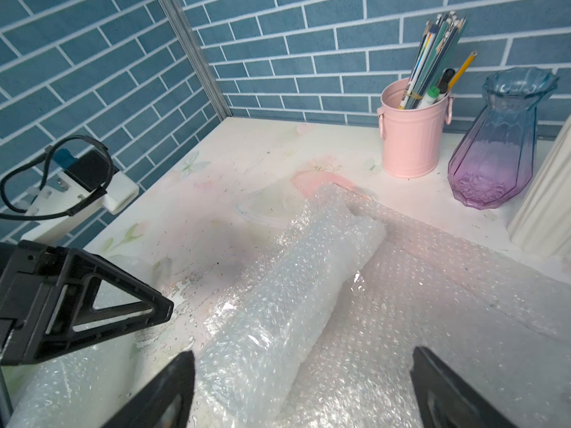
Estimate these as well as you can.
The surface at (201, 220) — depth? Answer in a sentence.
I'd estimate 50.8 cm.
What's the z-distance of the surface at (467, 377) from the camera? Tell me briefly.
About 22.1 cm from the camera.
Does the surface at (406, 114) sit beyond the 50 cm mark from the camera? Write 1 for yes and 0 for no.
0
Give me the depth of the surface at (208, 146). Answer in a sentence.
The camera is 71.4 cm from the surface at (208, 146).
depth check: the surface at (121, 17) beyond the surface at (213, 372)? Write 1 for yes and 0 for no.
1
The surface at (190, 146) is how far from the camera? Answer in a sentence.
I'd estimate 78.9 cm.
How far apart, point to point, are the surface at (121, 17) and the surface at (213, 372)? Answer in a sentence.
I'd say 74.3 cm.
Estimate how far the surface at (406, 114) lies from the surface at (190, 146) in the physical scene. Answer in a sentence.
It's about 66.1 cm.
